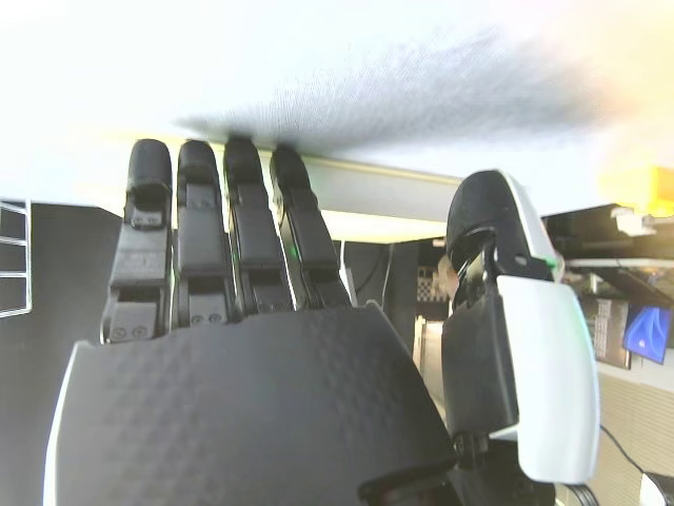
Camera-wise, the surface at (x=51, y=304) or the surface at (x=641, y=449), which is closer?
Of the surface at (x=51, y=304) and the surface at (x=641, y=449), the one in front from the camera's view is the surface at (x=51, y=304).

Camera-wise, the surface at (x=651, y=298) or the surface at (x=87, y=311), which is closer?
Of the surface at (x=651, y=298) and the surface at (x=87, y=311), the one in front from the camera's view is the surface at (x=87, y=311).

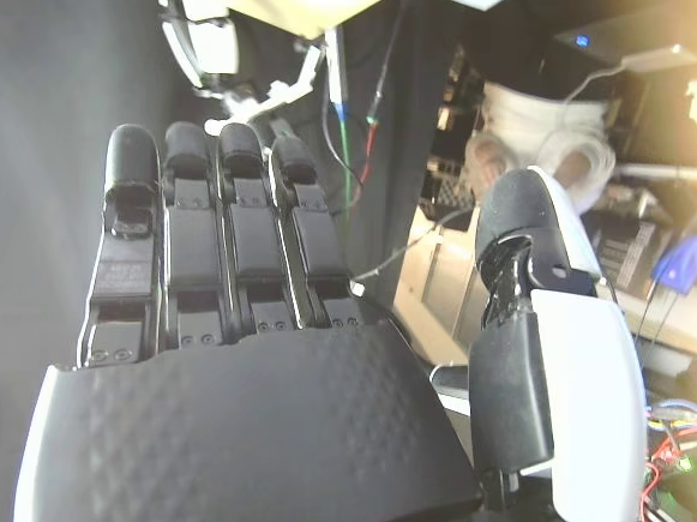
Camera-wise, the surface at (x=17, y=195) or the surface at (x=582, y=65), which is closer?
Of the surface at (x=17, y=195) and the surface at (x=582, y=65), the one in front from the camera's view is the surface at (x=17, y=195).

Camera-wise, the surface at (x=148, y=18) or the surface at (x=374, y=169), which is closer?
Of the surface at (x=148, y=18) and the surface at (x=374, y=169), the one in front from the camera's view is the surface at (x=148, y=18).

